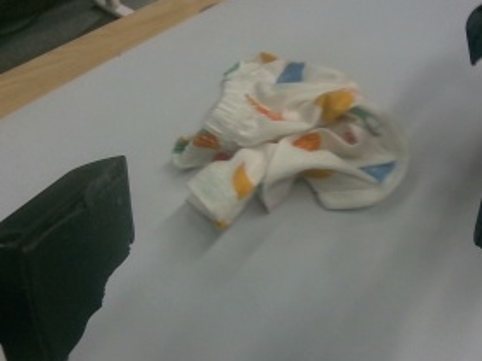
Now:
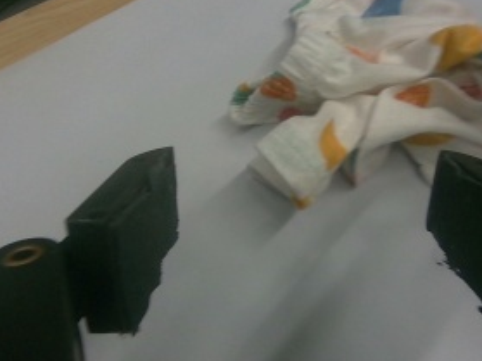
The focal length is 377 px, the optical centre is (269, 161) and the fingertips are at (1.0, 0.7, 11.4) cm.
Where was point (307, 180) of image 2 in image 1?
[222, 207]
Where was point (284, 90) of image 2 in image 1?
[210, 142]
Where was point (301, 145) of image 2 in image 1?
[218, 182]
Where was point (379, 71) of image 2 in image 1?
[278, 126]
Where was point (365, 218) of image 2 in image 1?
[274, 235]
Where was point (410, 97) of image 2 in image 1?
[305, 143]
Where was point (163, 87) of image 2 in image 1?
[118, 140]
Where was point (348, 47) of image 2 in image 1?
[258, 107]
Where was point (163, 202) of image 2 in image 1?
[107, 218]
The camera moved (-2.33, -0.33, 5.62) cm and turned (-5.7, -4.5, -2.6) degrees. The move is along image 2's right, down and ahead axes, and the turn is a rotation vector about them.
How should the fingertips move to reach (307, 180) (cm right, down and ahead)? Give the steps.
In image 1: (222, 207)
Lens distortion: small
Corrected for the turn = (222, 207) rotated by (5.7, 4.5, 2.6) degrees = (251, 168)
Parallax in x = 251 - 307 = -56 px
Pixels from centre = 251 - 269 = -18 px
Depth = (focal length × move right - pixels from centre × move ahead) / parallax = (377 × (-2.33) - (-18) × 5.62) / (-56) = (-878.41 - (-101.16)) / (-56) = -777.25 / (-56) = 13.9 cm
Right of the camera = (x - centre x) × depth / focal length = (307 - 269) × 13.9 / 377 = 1.4 cm
Down from the camera = (y - centre y) × depth / focal length = (180 - 161) × 13.9 / 377 = 0.7 cm
Offset = (right, down, depth) - fingertips = (1.4, 0.7, 13.9) - (1.0, 0.7, 11.4) = (0.4, 0.0, 2.5) cm
Is that point where the fingertips would close? no
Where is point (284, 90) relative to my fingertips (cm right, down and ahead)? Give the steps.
In image 1: (210, 142)
Lens distortion: small
Corrected for the turn = (210, 142) rotated by (5.7, 4.5, 2.6) degrees = (241, 102)
Parallax in x = 241 - 284 = -43 px
Pixels from centre = 241 - 269 = -28 px
Depth = (focal length × move right - pixels from centre × move ahead) / parallax = (377 × (-2.33) - (-28) × 5.62) / (-43) = (-878.41 - (-157.36)) / (-43) = -721.05 / (-43) = 16.8 cm
Right of the camera = (x - centre x) × depth / focal length = (284 - 269) × 16.8 / 377 = 0.7 cm
Down from the camera = (y - centre y) × depth / focal length = (90 - 161) × 16.8 / 377 = -3.2 cm
Offset = (right, down, depth) - fingertips = (0.7, -3.2, 16.8) - (1.0, 0.7, 11.4) = (-0.3, -3.9, 5.4) cm
Is that point where the fingertips would close? no
